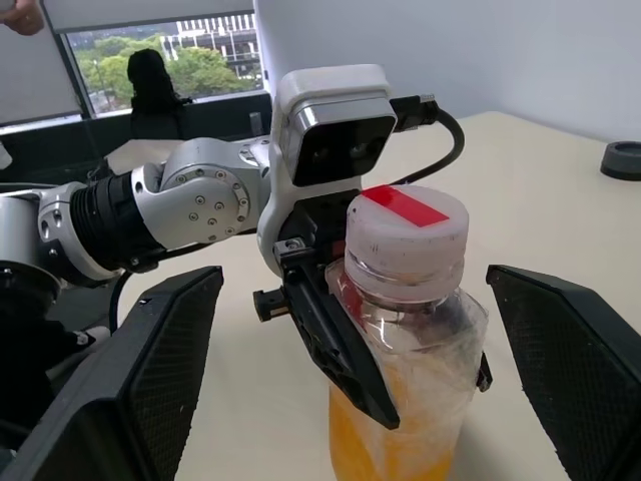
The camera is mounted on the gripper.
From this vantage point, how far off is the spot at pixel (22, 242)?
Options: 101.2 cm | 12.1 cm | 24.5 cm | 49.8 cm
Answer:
24.5 cm
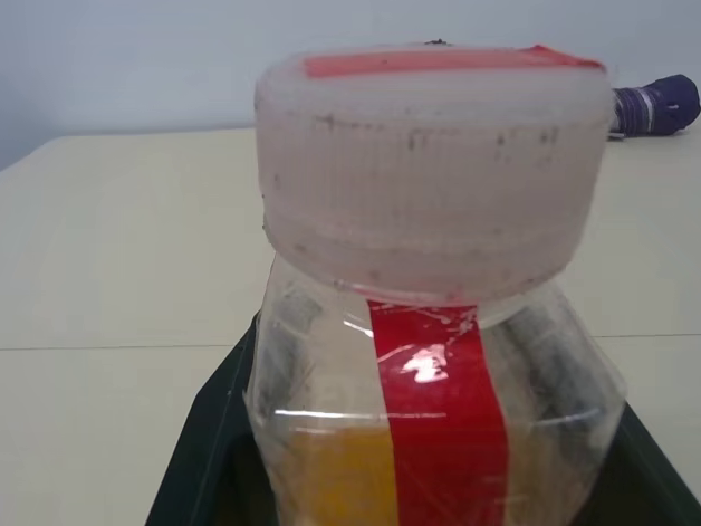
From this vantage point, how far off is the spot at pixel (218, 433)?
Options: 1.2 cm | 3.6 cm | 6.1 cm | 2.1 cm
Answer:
6.1 cm
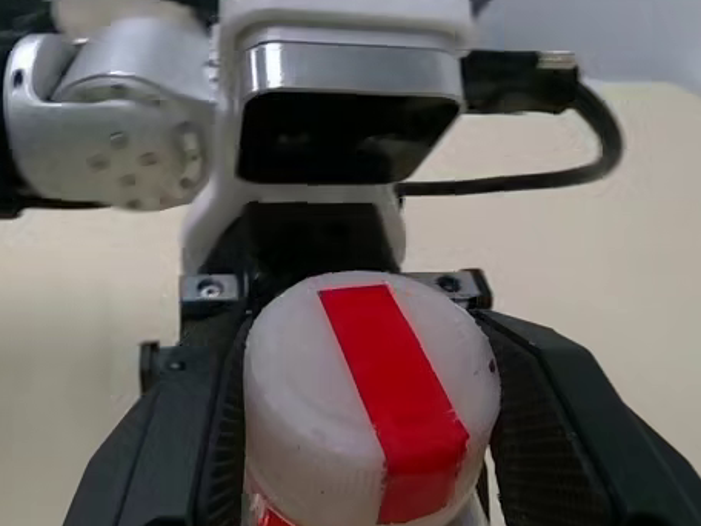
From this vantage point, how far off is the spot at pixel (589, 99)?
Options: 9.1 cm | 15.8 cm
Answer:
15.8 cm
